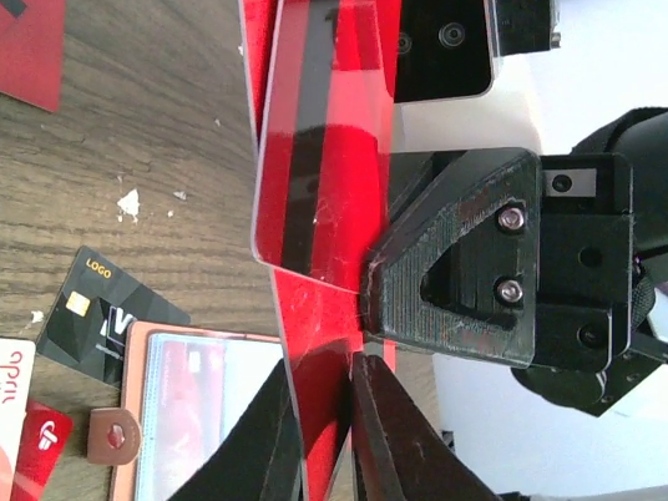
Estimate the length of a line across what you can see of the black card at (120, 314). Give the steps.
Real span ~ 5.2 cm
Edges: (89, 375), (137, 281)
Span in the image = sqrt((137 - 89)**2 + (375 - 281)**2) = 106 px
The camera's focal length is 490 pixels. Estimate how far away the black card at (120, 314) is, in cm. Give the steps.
Depth = focal length * real span / span in the image = 490 * 5.2 / 106 = 24.0 cm
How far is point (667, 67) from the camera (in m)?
0.754
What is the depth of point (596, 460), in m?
0.703
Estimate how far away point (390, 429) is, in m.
0.063
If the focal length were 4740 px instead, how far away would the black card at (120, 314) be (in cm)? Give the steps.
Depth = focal length * real span / span in the image = 4740 * 5.2 / 106 = 232.5 cm
